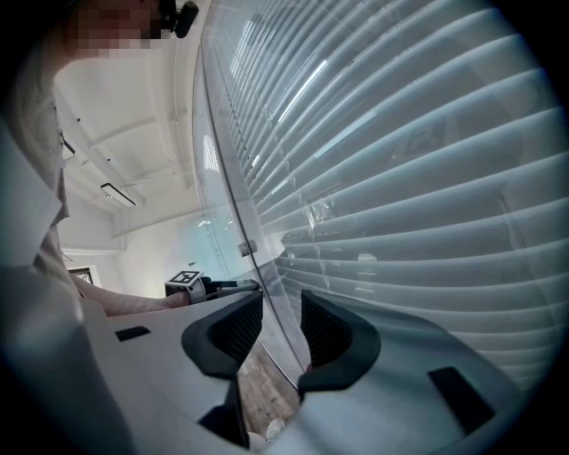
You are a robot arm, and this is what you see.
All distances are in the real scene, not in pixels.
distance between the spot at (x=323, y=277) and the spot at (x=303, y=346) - 260 mm
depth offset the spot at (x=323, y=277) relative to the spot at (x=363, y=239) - 60 mm
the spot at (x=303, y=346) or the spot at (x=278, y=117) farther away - the spot at (x=303, y=346)
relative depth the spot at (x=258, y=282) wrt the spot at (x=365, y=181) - 205 mm
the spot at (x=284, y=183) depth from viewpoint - 183 mm
